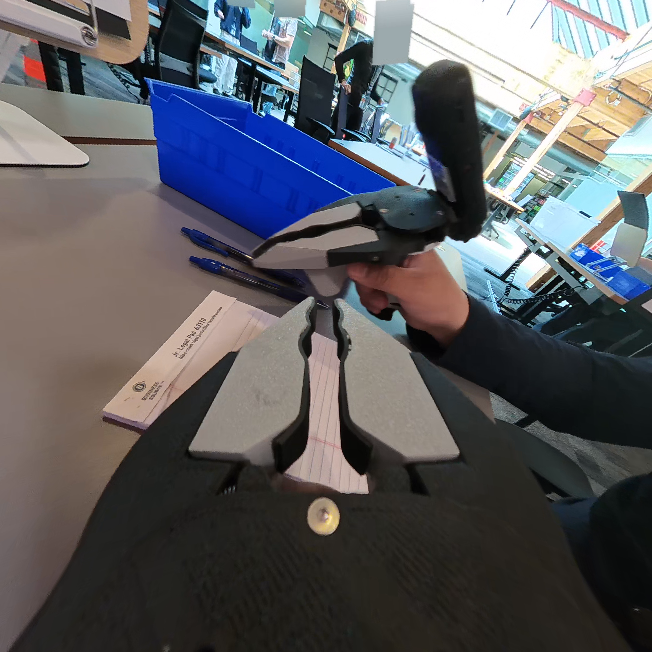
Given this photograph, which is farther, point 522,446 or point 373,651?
point 522,446

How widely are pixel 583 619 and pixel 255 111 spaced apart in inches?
198.68

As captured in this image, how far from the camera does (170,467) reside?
61 millimetres

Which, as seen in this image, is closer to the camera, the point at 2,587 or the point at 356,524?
the point at 356,524

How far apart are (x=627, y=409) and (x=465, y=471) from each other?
38.2 cm

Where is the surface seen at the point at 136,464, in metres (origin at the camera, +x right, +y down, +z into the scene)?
(-0.043, 0.031, 0.062)

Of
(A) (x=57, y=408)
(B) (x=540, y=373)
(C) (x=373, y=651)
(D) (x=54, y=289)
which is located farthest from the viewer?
(B) (x=540, y=373)

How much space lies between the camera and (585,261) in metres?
2.142

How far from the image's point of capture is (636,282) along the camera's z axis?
161.7 centimetres

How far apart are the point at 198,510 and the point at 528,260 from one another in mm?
6168

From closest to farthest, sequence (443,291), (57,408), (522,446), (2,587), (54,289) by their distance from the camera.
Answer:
(2,587)
(57,408)
(54,289)
(443,291)
(522,446)

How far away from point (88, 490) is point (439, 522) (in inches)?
5.99

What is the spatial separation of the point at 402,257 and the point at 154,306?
193mm

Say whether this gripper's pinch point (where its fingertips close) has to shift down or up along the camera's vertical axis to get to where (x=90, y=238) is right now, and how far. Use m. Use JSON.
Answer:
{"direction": "up", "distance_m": 0.060}

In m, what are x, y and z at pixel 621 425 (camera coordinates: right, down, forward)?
(0.326, 0.110, 0.301)

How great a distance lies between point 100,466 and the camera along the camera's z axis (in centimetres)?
13.0

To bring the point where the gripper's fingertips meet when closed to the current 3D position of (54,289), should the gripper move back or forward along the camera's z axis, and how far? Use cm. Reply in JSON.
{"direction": "forward", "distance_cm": 3.5}

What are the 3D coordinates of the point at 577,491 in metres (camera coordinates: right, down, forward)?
(0.436, 0.286, 0.473)

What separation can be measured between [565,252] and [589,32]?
16.570 feet

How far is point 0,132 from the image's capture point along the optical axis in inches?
11.28

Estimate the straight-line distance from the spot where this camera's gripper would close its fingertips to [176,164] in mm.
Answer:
304

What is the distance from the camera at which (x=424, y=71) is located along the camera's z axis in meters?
0.163

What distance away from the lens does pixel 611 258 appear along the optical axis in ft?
6.448

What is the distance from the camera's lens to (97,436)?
0.138 m

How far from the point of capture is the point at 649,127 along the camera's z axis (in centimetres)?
443.9

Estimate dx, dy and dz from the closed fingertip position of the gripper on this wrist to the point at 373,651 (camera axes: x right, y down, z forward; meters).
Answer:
(0.007, 0.058, -0.116)

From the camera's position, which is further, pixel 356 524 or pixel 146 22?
pixel 146 22
